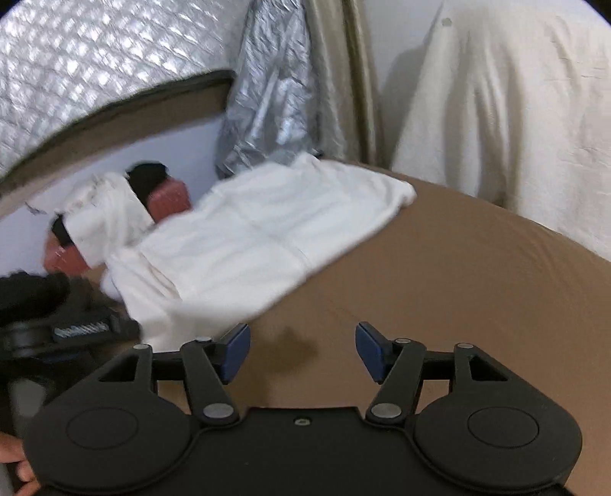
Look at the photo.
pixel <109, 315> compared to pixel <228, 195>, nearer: Pixel <109, 315>.
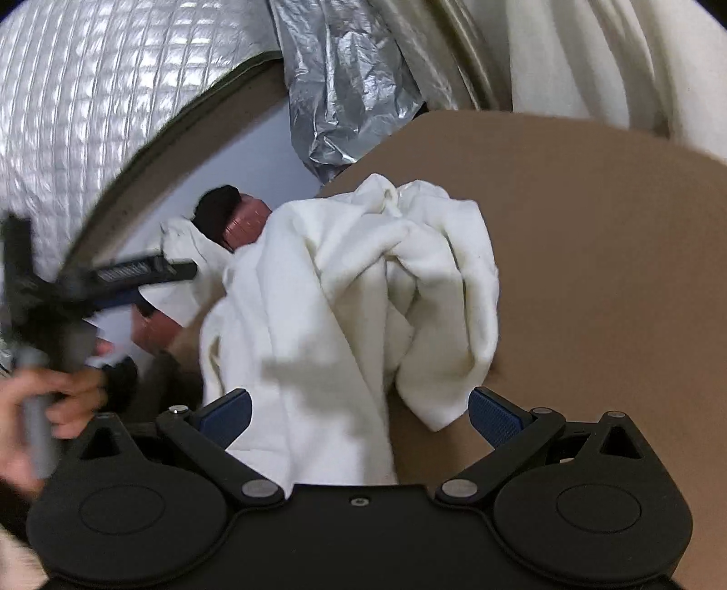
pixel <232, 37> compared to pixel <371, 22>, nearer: Pixel <232, 37>.
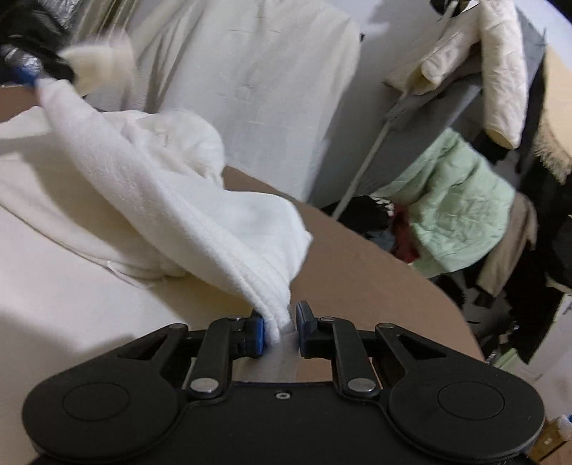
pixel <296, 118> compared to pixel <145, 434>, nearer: Pixel <145, 434>.
